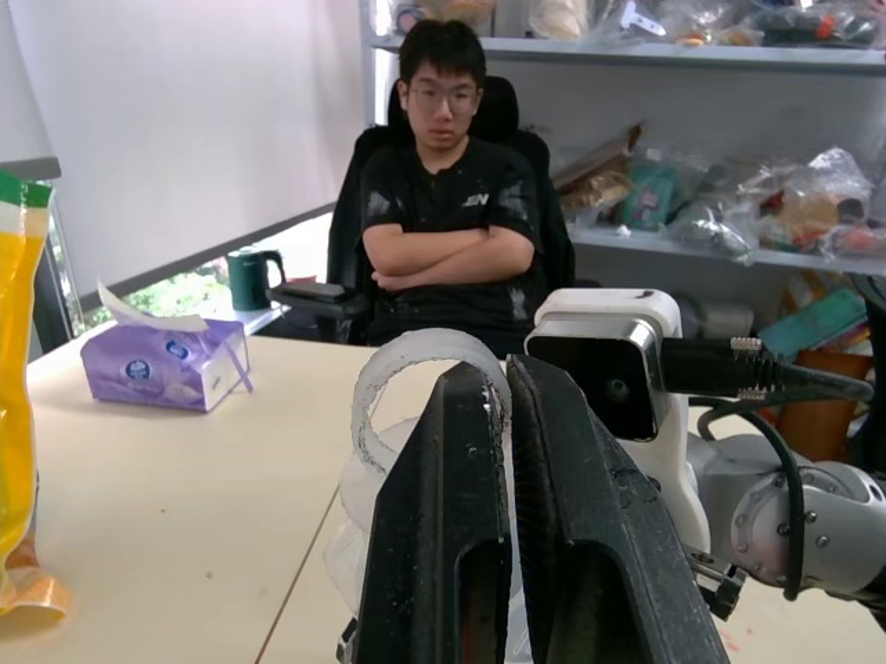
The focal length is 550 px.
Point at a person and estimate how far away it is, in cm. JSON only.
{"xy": [451, 206], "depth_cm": 114.2}
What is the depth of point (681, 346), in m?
0.163
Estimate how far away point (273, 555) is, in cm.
36.9
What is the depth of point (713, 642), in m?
0.053
